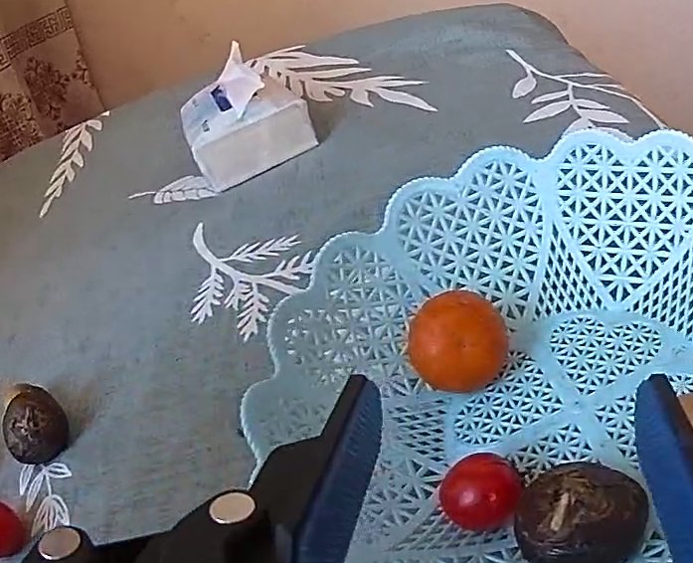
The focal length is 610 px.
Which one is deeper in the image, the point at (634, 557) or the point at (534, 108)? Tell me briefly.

The point at (534, 108).

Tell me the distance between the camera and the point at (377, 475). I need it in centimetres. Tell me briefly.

Maybe 21.3 centimeters.

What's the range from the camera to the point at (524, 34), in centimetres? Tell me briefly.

About 52.6 centimeters from the camera.

